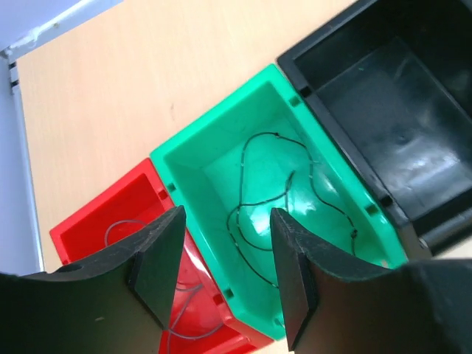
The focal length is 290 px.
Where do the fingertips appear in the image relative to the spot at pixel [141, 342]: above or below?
In the image, the fingertips are above the spot at pixel [141, 342].
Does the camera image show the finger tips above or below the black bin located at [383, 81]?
In the camera image, the finger tips are below the black bin located at [383, 81].
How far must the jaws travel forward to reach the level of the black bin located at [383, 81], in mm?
Roughly 148 mm ahead of the tips.
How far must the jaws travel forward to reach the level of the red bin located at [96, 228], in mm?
Roughly 54 mm ahead of the tips.
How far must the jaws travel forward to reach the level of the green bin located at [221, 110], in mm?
Roughly 98 mm ahead of the tips.
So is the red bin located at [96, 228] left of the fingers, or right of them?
From what I can see, left.
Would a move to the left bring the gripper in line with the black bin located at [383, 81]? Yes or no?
No.
